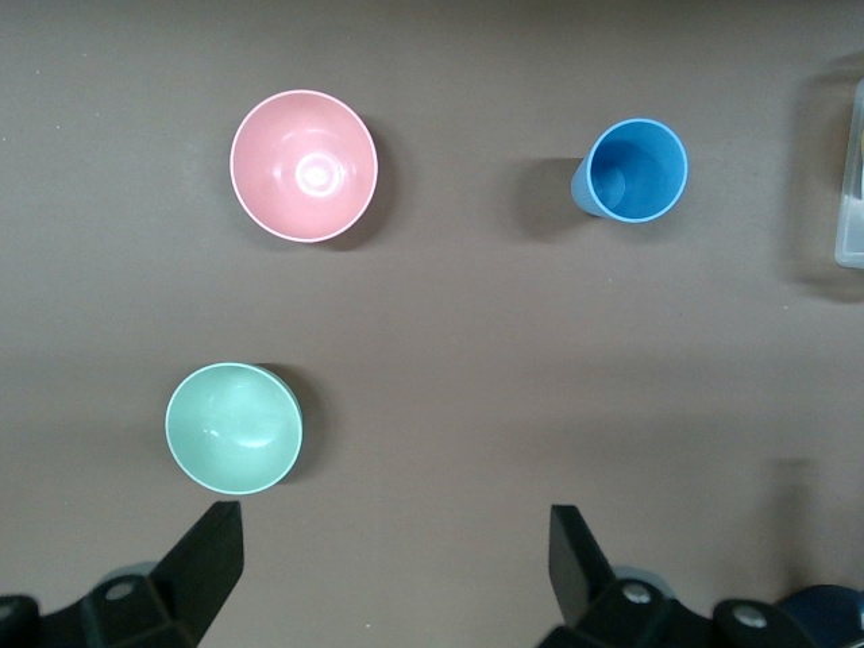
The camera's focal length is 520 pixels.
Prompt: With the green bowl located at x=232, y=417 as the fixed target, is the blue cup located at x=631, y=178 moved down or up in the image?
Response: Down.

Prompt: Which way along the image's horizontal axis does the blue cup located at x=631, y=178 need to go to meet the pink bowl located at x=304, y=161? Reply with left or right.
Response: Left.

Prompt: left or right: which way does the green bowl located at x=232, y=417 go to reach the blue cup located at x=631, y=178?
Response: Right.

